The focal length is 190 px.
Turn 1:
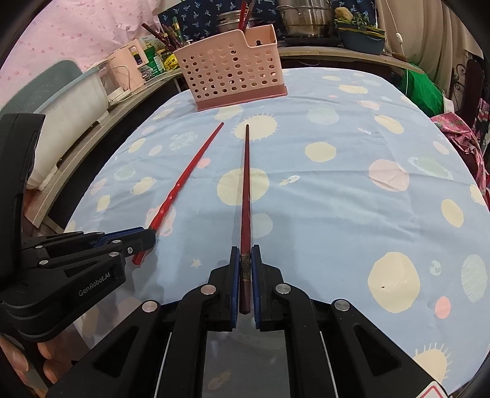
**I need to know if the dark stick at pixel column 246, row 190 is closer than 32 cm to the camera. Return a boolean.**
True

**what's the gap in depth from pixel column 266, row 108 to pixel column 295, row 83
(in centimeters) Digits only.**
6.1

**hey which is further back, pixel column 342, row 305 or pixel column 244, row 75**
pixel column 244, row 75

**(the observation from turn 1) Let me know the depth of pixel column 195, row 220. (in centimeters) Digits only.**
17.7

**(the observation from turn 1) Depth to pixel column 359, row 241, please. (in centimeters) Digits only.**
12.4

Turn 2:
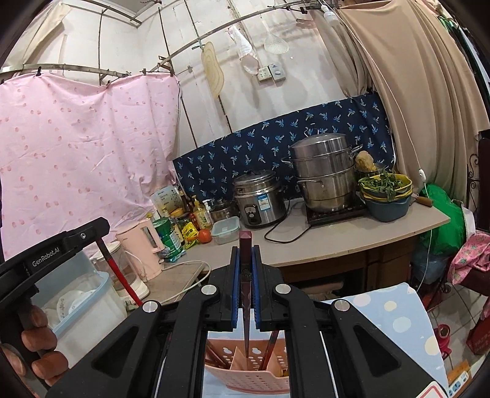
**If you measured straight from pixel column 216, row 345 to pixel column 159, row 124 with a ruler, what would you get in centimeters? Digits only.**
126.7

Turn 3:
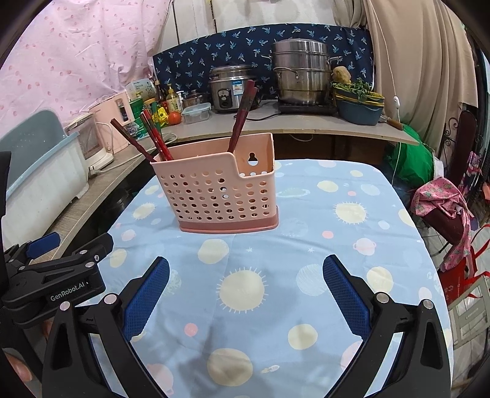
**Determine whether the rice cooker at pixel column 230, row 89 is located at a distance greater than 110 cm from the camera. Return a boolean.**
False

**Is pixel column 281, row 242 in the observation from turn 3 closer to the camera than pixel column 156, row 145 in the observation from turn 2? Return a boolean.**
True

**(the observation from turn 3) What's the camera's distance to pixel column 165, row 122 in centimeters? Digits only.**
91.4

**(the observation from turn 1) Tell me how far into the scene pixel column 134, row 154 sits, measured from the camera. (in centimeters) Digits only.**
31.4

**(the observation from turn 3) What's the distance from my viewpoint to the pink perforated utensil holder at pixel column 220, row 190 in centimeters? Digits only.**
27.6

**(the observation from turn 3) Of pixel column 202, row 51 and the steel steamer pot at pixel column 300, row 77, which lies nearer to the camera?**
steel steamer pot at pixel column 300, row 77

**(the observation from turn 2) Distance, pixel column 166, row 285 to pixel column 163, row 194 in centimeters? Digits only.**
69.9

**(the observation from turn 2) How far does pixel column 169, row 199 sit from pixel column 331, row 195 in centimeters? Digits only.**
99.8

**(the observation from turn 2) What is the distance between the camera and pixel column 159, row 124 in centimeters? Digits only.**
109.9

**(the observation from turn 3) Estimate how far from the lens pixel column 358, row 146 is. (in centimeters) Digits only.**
71.4

